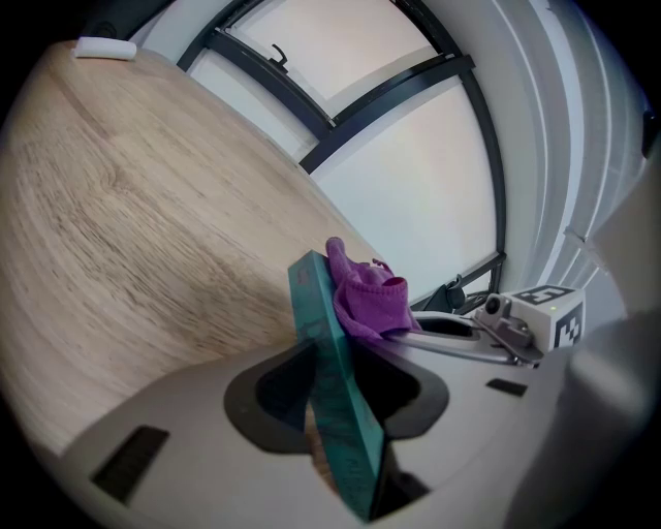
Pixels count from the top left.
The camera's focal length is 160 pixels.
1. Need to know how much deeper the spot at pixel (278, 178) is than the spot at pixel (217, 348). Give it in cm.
about 18.7 cm
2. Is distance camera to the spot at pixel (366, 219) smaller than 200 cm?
yes
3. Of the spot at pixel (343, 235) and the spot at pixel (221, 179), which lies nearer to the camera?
the spot at pixel (221, 179)
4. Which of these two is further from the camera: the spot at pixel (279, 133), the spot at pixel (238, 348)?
the spot at pixel (279, 133)
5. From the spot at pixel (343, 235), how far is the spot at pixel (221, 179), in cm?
about 28.5 cm
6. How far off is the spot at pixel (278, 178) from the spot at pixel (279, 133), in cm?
about 58.9 cm
